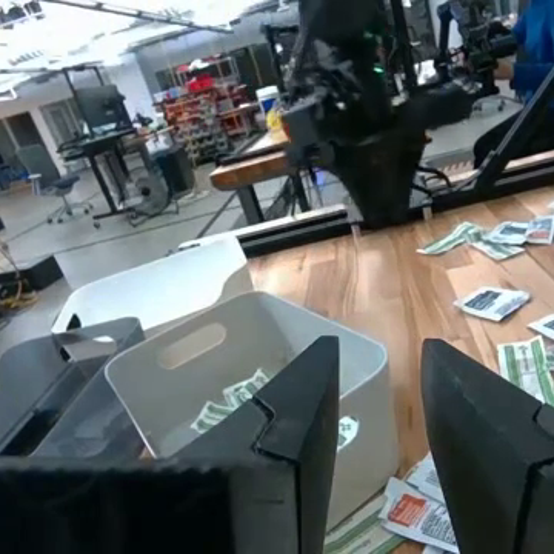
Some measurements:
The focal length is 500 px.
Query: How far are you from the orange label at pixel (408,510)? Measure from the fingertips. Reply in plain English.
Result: The distance separating the orange label at pixel (408,510) from the fingertips is 191 mm.
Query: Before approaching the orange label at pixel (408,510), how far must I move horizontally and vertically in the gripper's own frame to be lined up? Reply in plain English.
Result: The sideways and vertical offset from the gripper's axis to the orange label at pixel (408,510) is 25 mm to the right and 151 mm down.
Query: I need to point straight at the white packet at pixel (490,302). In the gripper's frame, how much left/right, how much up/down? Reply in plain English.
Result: Aligning the claw with the white packet at pixel (490,302) in the tool frame takes 120 mm to the right and 112 mm down.
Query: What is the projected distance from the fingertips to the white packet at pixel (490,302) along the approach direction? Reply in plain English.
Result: The forward distance from the fingertips along the approach axis to the white packet at pixel (490,302) is 314 mm.
